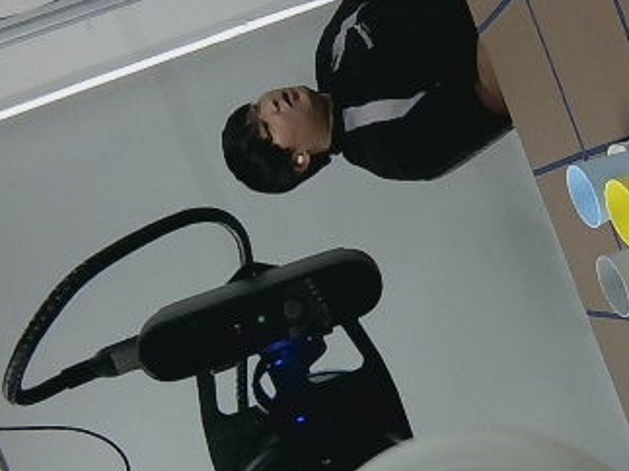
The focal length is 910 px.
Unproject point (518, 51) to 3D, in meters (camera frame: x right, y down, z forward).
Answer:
(0.287, -0.260, 1.263)

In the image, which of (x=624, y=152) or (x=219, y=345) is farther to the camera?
(x=624, y=152)

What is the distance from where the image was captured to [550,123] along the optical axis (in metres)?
1.255

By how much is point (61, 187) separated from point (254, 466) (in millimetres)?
2228

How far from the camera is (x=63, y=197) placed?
2413mm

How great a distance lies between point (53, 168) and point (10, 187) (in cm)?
11.7

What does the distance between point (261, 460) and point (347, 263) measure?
0.232 feet

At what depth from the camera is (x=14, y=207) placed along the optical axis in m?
2.413

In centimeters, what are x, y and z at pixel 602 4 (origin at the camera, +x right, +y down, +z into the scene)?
(31.2, -25.1, 96.7)

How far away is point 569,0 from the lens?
1.046m

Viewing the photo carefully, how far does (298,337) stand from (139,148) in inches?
85.35

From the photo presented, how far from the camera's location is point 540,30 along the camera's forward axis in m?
1.164

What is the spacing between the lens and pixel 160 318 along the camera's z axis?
0.309 metres

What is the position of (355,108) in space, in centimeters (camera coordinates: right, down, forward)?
(7.5, -23.1, 165.1)

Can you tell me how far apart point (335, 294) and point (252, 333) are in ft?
0.101

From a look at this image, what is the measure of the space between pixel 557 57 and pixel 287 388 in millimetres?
929

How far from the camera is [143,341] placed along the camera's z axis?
0.998 ft

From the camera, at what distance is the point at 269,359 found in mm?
311

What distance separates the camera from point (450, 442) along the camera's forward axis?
0.159 metres
